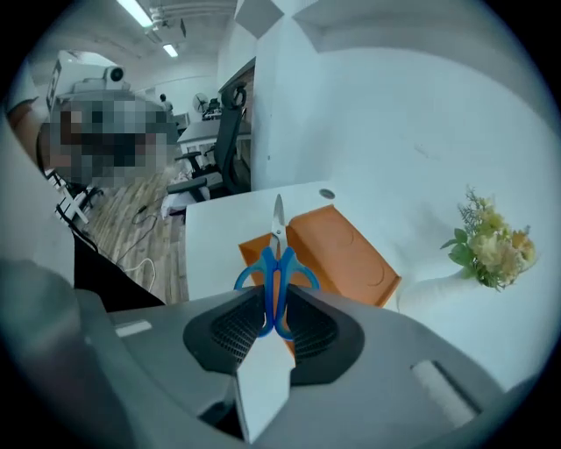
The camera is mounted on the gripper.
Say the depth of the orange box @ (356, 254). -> The camera is 0.261 m from the orange box @ (356, 254).
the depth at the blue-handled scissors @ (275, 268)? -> It's about 0.119 m away.
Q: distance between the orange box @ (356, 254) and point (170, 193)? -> Roughly 0.913 m.
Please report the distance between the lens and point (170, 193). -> About 0.630 m.
